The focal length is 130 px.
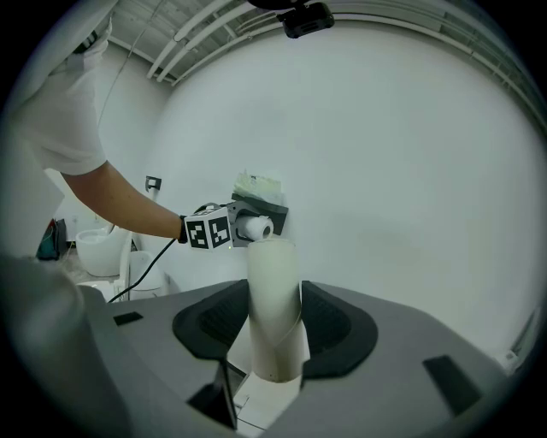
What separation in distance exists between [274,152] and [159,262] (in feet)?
4.033

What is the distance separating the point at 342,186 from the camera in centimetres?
34.0

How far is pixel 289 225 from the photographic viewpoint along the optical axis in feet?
1.337

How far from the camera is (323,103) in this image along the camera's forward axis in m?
0.355

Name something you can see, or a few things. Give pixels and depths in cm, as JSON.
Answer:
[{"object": "tube", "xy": [272, 283], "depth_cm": 9.9}, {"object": "holder", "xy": [263, 208], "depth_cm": 34.8}]

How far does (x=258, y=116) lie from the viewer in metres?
0.469

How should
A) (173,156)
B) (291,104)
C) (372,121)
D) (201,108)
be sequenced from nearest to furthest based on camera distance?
1. (372,121)
2. (291,104)
3. (201,108)
4. (173,156)

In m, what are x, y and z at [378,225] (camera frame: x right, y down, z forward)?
(0.282, 0.022, 0.297)

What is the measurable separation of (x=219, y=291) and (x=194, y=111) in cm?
124.3

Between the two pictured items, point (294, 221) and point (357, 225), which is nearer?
point (357, 225)

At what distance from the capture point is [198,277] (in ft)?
1.961

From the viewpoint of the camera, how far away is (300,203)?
0.392m

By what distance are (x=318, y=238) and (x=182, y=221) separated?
358mm

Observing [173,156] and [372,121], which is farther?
[173,156]

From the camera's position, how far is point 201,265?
58.8 cm

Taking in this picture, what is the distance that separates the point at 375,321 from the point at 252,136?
596 millimetres

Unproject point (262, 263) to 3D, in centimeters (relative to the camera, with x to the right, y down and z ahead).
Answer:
(-1.0, 3.8, 10.3)

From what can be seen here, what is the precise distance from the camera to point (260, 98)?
1.552 ft
